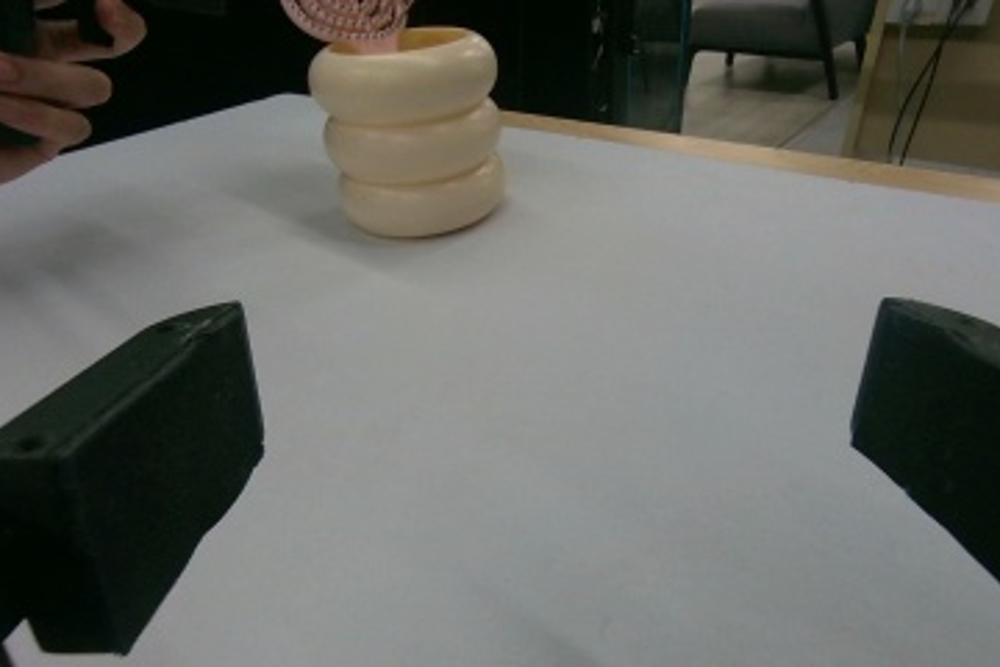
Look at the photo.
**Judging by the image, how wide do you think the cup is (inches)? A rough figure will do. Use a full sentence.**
To grasp the cup, the gripper must open about 4 inches.

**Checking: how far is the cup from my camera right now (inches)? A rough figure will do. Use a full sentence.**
The image puts the cup at a depth of 12 inches.

